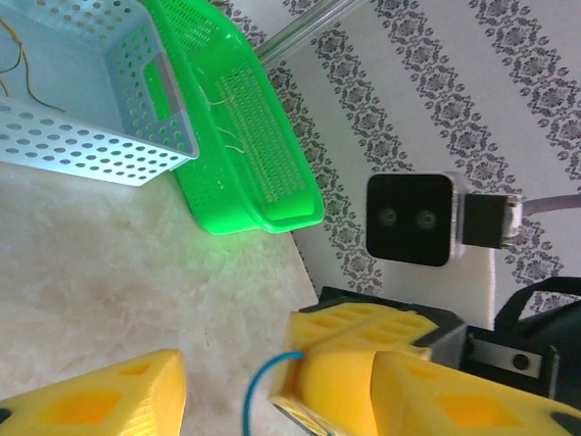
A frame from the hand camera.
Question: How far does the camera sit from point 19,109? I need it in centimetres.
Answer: 26.3

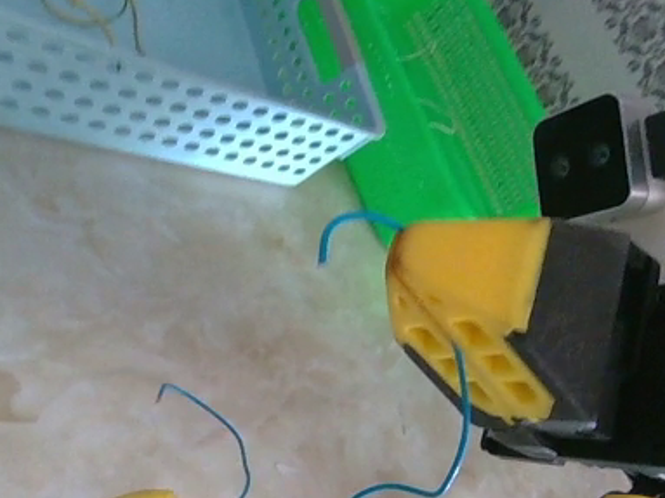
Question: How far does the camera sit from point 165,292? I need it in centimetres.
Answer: 38.1

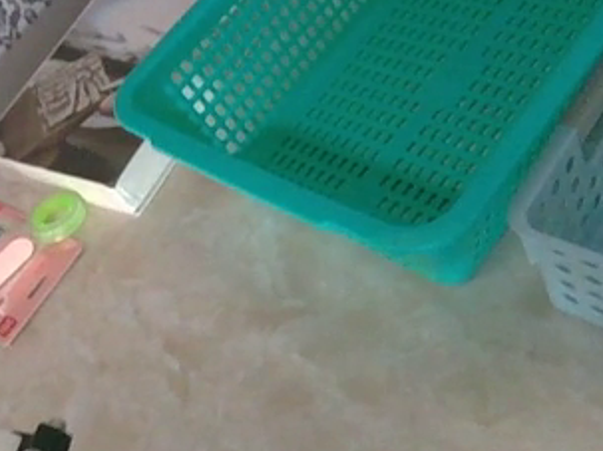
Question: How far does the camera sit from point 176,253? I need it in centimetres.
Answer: 54.7

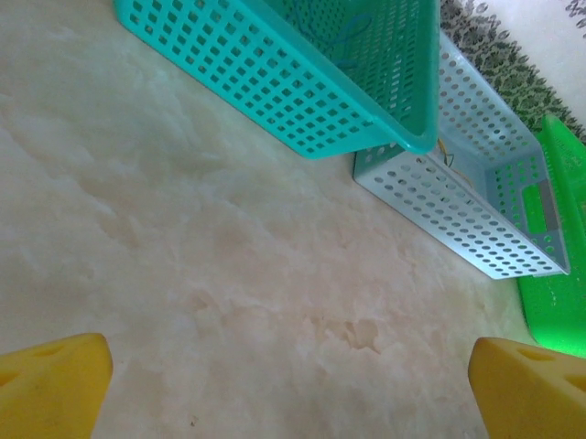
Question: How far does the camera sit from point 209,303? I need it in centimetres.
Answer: 23.1

